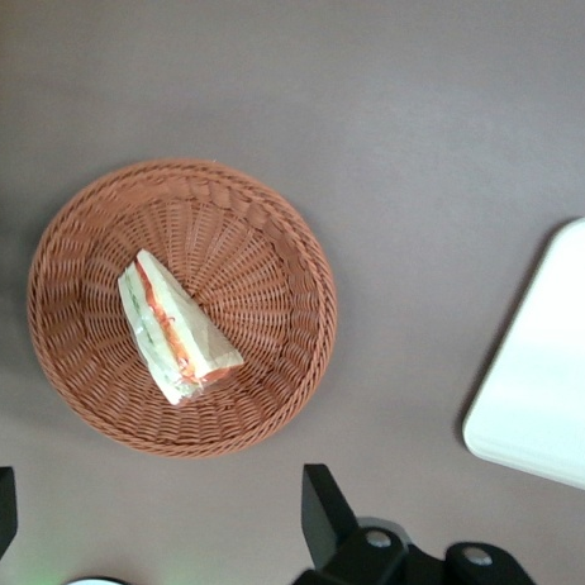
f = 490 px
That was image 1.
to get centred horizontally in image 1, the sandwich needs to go right.
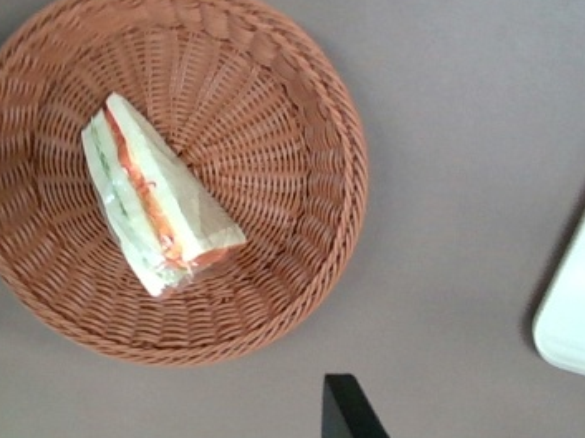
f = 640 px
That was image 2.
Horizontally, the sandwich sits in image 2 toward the left.
